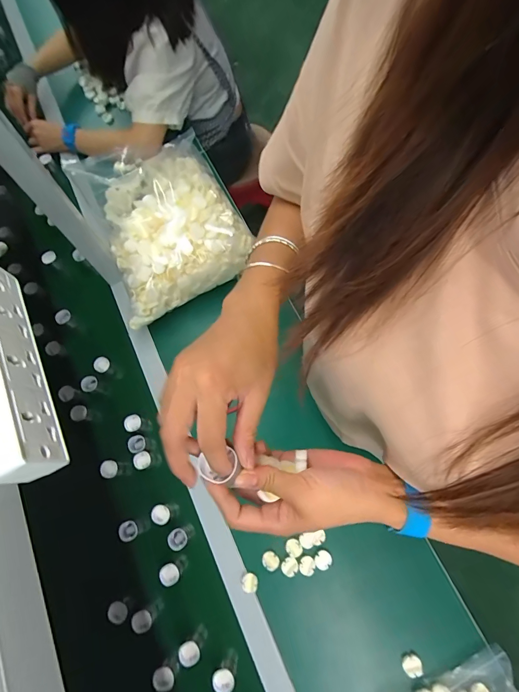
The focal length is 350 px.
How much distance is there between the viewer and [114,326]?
832 mm

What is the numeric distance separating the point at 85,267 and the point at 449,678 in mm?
1030

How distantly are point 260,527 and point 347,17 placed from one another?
33.3 centimetres

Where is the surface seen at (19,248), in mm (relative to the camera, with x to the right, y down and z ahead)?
(-548, -222, 806)

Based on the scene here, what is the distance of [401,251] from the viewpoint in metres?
0.184

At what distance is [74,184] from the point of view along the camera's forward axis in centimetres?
80.2

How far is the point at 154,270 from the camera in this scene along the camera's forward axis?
2.139 ft

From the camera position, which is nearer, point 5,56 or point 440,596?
point 440,596

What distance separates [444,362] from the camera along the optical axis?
187 millimetres

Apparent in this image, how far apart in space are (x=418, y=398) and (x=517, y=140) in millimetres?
129

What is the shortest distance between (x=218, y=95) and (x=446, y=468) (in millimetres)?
1074

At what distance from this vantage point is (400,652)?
1.817 ft

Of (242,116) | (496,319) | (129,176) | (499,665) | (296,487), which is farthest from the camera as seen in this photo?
(242,116)

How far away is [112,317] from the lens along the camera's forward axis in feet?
2.763

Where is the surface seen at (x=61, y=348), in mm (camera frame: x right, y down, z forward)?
(-410, 5, 732)

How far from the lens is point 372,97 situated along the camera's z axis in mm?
183

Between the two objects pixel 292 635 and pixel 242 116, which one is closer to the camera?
pixel 292 635

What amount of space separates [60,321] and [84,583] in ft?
1.615

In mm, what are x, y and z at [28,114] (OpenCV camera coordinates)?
(-583, -584, 893)

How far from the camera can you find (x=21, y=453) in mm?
206

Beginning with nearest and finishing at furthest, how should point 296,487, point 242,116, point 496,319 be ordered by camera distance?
1. point 496,319
2. point 296,487
3. point 242,116

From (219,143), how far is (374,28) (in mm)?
1014

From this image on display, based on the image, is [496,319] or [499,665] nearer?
[496,319]
